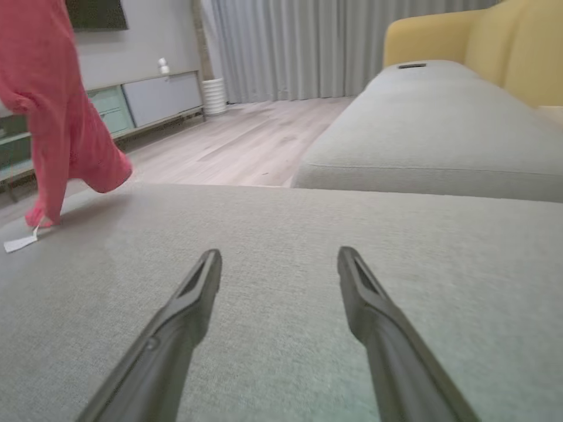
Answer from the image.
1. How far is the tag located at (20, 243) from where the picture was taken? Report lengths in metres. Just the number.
0.33
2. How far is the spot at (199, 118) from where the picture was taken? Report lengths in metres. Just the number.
3.40
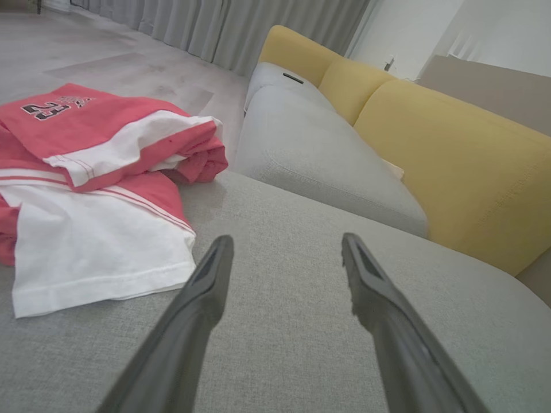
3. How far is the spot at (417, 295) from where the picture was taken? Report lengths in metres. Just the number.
0.35
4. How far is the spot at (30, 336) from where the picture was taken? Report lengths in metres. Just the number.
0.17
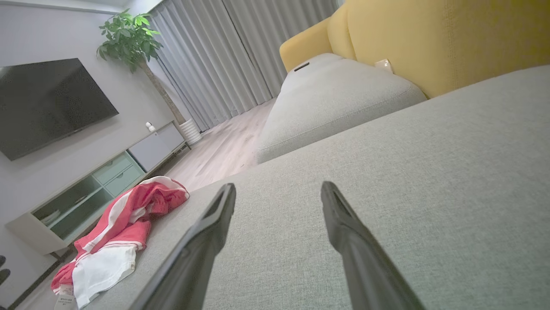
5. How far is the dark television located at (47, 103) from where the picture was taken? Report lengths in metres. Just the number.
1.91
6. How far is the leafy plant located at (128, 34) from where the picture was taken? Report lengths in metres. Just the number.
2.75
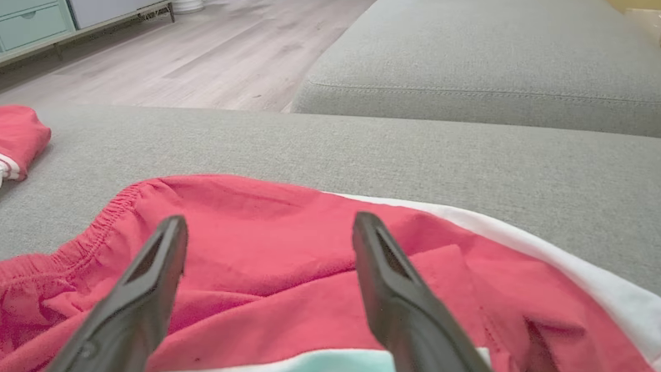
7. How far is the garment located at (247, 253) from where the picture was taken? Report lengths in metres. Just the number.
0.21
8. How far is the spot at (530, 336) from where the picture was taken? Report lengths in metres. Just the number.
0.18
